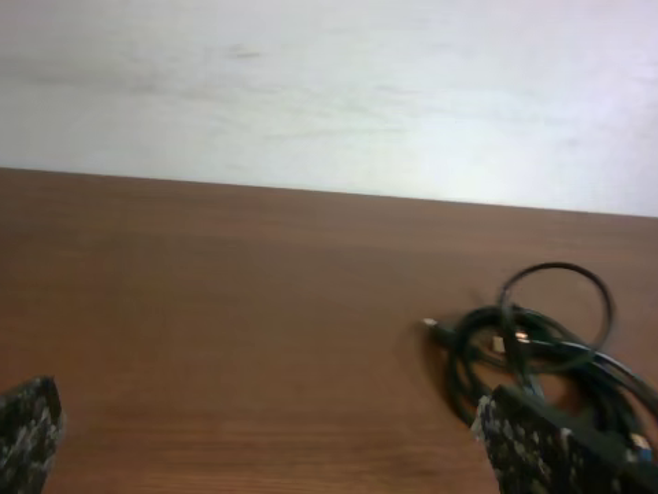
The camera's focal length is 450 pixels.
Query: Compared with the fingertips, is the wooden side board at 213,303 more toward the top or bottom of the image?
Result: top
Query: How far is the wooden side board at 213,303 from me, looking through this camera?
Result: about 0.394 m
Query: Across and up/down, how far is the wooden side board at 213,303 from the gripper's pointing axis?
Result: 0.060 m to the left, then 0.145 m down
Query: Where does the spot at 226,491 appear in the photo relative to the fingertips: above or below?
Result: below
